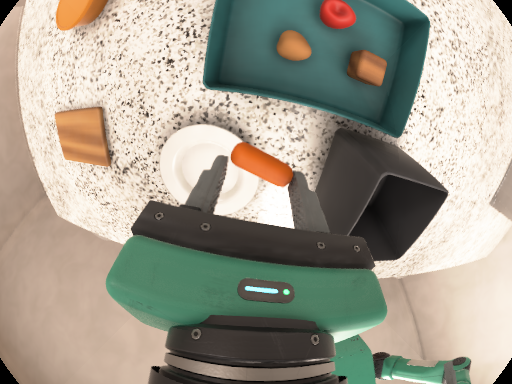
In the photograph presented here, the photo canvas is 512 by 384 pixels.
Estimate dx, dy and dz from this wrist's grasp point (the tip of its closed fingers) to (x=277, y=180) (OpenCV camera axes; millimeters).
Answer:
(15, 8, -14)

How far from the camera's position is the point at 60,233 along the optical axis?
55.54 inches

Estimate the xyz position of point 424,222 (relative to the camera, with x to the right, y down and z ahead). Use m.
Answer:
(0.224, 0.041, 0.169)

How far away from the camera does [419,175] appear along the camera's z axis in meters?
0.141

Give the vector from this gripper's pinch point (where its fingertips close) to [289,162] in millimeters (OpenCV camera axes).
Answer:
(47, -27, 107)

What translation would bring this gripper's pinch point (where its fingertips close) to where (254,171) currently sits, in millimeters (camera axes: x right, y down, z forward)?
(-4, 1, -16)

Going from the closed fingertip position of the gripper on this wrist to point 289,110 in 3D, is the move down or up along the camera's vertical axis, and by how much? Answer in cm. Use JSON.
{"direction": "up", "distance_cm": 9.1}

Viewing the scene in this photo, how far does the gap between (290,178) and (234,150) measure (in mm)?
51

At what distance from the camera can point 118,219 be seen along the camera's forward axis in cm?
38.1

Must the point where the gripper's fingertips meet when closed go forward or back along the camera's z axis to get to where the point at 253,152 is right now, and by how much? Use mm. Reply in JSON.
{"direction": "back", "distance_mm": 22}

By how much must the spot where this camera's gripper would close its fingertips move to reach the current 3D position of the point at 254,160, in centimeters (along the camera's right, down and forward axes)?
(-0.4, -0.7, -2.2)

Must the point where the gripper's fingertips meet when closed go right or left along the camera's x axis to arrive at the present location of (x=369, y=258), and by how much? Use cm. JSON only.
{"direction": "right", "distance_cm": 5.2}

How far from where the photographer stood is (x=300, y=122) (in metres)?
0.234

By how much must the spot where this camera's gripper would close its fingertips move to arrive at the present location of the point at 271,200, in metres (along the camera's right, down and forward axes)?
(0.024, 0.032, 0.151)

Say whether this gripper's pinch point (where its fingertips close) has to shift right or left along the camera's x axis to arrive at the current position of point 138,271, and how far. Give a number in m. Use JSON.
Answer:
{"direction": "left", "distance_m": 0.041}

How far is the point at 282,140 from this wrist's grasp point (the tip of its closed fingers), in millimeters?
109

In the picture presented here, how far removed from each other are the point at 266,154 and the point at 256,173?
18 mm

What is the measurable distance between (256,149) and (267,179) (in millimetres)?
26

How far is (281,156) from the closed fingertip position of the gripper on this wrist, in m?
0.114

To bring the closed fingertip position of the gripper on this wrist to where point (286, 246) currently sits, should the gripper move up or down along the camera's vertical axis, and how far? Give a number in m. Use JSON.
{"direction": "down", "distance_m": 0.040}
